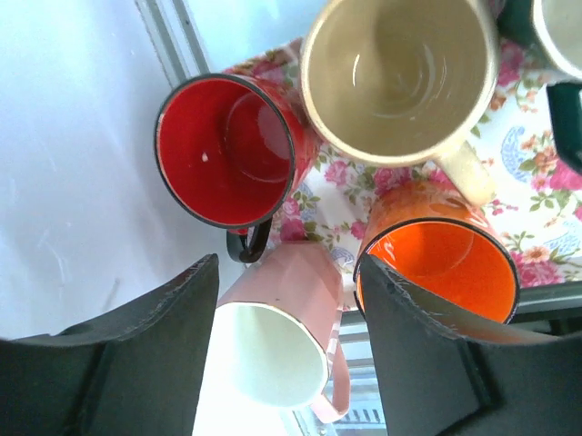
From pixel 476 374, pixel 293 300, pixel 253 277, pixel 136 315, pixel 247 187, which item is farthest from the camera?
pixel 247 187

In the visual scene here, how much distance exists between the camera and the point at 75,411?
0.06 m

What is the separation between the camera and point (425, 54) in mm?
222

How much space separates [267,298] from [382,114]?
0.14m

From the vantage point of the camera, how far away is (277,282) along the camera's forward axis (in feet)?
0.73

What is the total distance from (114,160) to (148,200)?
0.130 ft

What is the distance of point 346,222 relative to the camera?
288 mm

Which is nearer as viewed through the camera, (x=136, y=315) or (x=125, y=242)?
(x=136, y=315)

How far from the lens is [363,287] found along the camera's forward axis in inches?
5.68

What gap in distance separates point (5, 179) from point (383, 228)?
0.21 m

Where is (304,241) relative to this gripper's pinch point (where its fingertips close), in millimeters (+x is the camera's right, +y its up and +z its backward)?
(10, 1, -148)

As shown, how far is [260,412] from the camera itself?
0.37 m

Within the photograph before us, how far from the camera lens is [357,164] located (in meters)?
0.27

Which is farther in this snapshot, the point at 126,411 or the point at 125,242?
the point at 125,242

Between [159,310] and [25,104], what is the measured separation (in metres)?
0.20

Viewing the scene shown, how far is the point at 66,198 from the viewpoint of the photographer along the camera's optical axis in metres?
0.22

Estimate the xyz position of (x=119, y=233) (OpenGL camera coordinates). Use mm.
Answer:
(-124, -9, -250)

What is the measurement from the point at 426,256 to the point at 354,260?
0.06 metres

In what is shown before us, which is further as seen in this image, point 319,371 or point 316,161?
point 316,161

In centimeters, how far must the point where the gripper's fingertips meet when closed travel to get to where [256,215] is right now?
7.3

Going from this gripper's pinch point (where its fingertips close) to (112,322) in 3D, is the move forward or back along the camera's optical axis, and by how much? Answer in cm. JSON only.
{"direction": "back", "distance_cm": 6.9}

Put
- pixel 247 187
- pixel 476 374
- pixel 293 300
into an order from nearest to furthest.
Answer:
1. pixel 476 374
2. pixel 293 300
3. pixel 247 187

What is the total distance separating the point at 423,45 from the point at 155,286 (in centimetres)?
25.1

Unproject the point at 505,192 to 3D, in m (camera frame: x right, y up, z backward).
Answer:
(0.148, 0.020, -0.248)

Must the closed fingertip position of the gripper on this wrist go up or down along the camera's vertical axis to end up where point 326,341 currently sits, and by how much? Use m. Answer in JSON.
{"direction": "down", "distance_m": 0.053}

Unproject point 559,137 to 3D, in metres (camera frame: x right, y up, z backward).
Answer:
(0.122, 0.038, -0.161)

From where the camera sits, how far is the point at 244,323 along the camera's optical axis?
22.3cm
